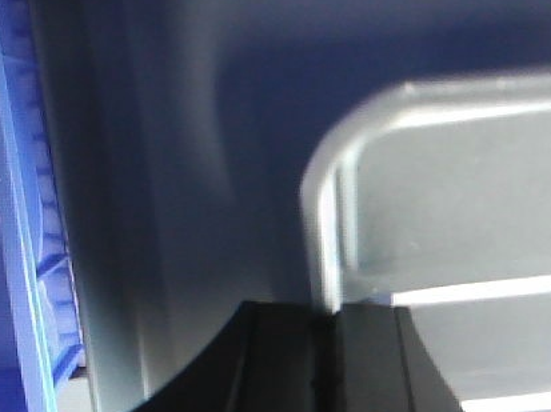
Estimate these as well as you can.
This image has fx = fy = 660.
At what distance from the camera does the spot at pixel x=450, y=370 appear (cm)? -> Looks like 14.3 centimetres.
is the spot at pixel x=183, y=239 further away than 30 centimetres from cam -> no
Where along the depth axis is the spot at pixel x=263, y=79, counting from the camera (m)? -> I'd say 0.125 metres.
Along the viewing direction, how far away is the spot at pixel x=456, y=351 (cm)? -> It's 14.1 centimetres away.
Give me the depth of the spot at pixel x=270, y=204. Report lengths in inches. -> Estimated at 5.2 inches.
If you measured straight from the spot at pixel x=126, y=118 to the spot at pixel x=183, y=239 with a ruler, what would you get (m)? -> The distance is about 0.027 metres.
